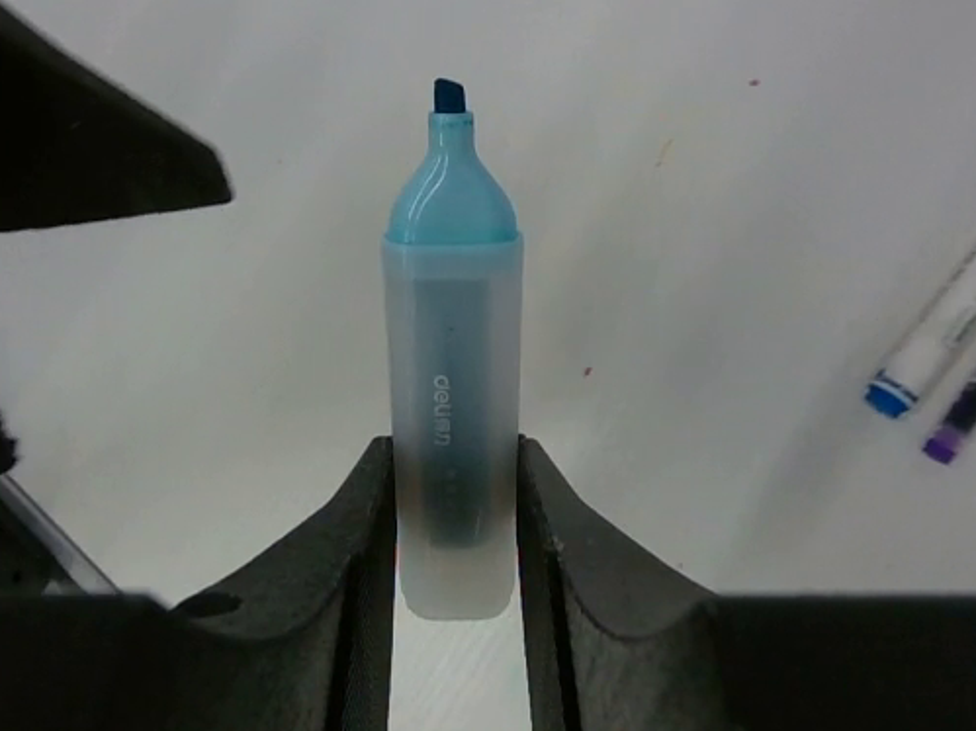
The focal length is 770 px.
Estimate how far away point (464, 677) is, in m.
0.303
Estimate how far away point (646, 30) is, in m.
0.335
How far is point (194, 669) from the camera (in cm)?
4.3
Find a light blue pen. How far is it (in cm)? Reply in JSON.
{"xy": [452, 253], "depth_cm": 12.4}
